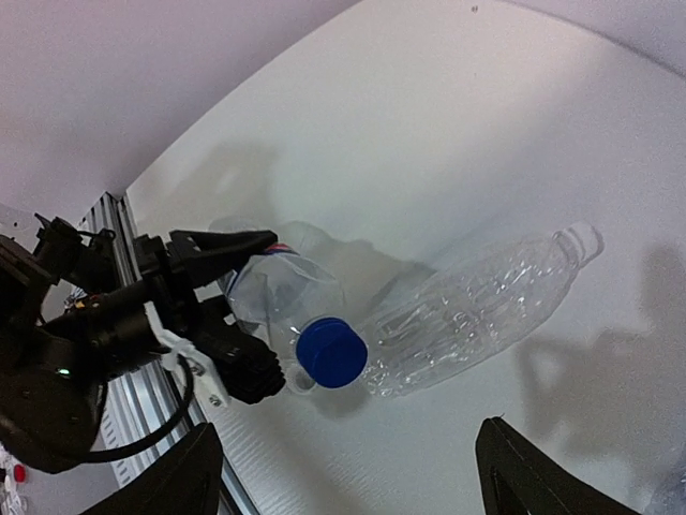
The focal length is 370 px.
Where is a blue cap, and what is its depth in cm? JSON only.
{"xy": [329, 349], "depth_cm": 16.3}
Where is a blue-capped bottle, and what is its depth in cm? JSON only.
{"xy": [282, 294], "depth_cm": 20.7}
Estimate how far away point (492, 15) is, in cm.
45.9
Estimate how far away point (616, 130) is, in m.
0.305
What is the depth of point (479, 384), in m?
0.259
